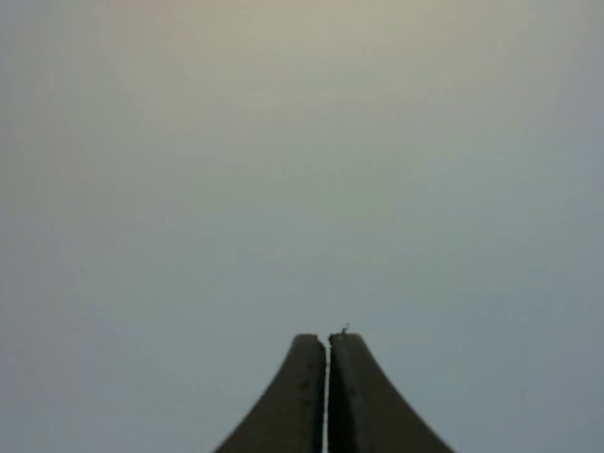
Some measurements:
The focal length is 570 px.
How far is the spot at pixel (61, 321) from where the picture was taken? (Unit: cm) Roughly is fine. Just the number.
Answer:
45
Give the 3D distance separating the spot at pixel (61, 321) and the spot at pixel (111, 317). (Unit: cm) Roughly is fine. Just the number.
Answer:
4
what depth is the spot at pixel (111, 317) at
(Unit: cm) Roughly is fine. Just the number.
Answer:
45
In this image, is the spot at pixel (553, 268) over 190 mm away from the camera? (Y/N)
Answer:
Y
